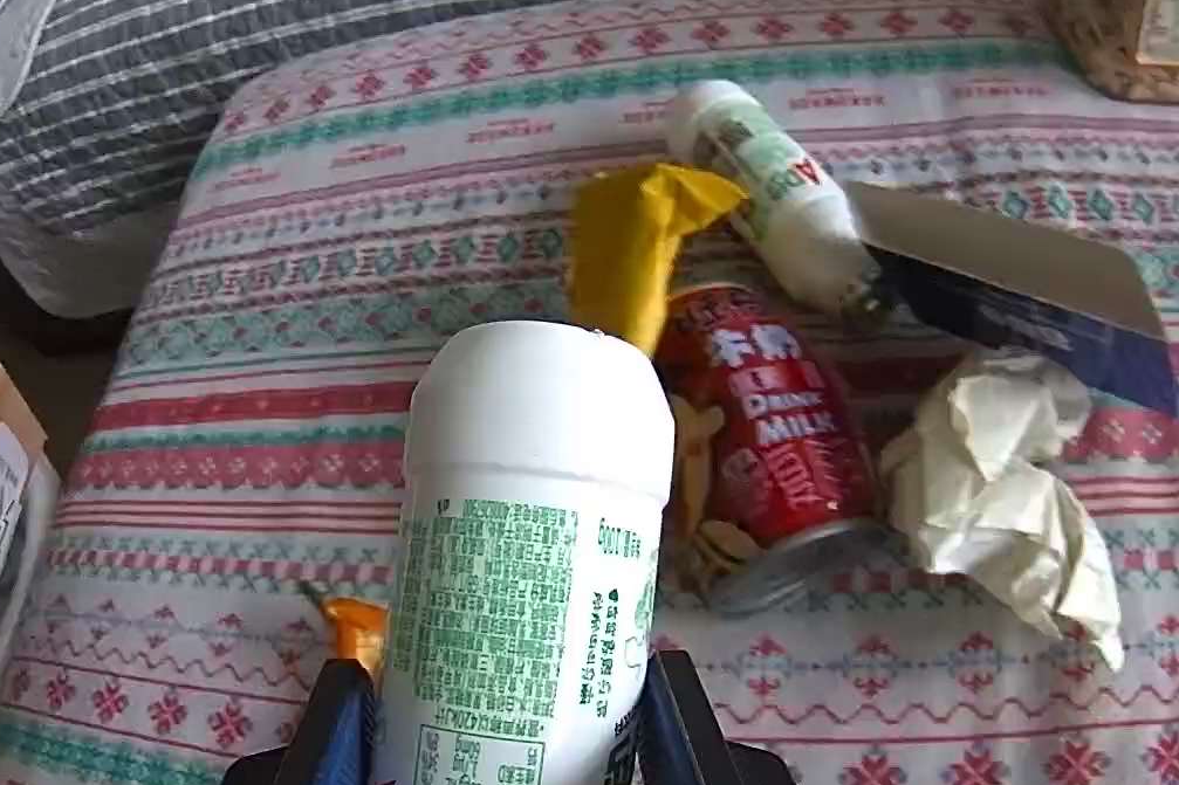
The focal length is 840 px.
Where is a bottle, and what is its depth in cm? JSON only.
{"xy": [541, 431], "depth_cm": 10.2}
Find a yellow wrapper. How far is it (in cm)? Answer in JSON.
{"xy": [632, 219], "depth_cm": 23.8}
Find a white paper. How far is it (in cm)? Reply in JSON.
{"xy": [977, 509], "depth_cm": 17.3}
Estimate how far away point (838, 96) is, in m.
0.314
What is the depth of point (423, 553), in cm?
10.6
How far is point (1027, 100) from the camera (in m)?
0.282
